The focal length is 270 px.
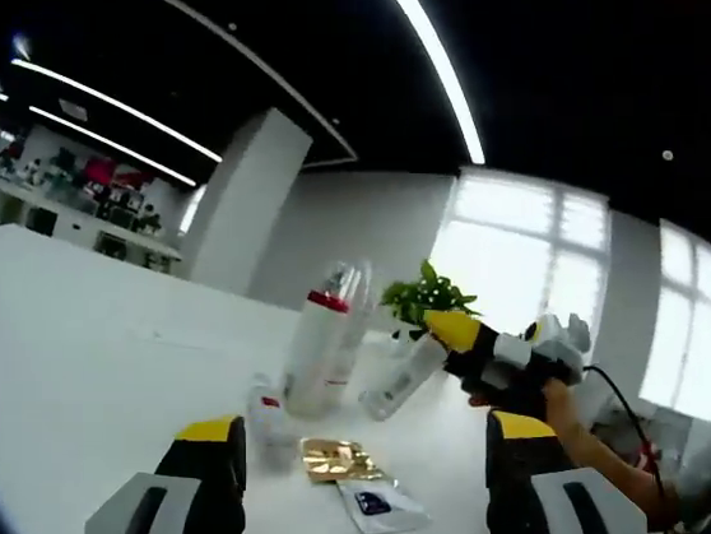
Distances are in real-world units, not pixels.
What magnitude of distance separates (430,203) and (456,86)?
1.40m

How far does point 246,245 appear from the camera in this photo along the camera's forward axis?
9.106 feet

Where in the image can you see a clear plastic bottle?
[402,377]

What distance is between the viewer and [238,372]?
299 mm

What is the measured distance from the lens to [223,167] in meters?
2.72

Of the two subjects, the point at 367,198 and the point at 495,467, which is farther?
the point at 367,198

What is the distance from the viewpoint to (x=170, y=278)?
71.5 centimetres

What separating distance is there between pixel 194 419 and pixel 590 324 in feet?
8.43

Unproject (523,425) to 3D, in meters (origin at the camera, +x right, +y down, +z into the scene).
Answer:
(0.068, 0.062, 0.079)

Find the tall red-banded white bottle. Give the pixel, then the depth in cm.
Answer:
[319, 353], 26.8 cm

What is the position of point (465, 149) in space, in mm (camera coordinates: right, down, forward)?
(1124, -1241, 2462)

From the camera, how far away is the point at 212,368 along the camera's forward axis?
0.27 m

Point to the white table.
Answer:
(92, 356)

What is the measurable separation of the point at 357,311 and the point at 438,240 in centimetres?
245.0

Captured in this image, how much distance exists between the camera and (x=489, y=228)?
2362mm

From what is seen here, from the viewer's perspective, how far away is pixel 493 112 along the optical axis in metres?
1.88

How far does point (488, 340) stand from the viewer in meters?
0.19

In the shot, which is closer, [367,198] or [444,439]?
[444,439]

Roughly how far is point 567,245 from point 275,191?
3.05 metres

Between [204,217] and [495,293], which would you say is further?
[204,217]
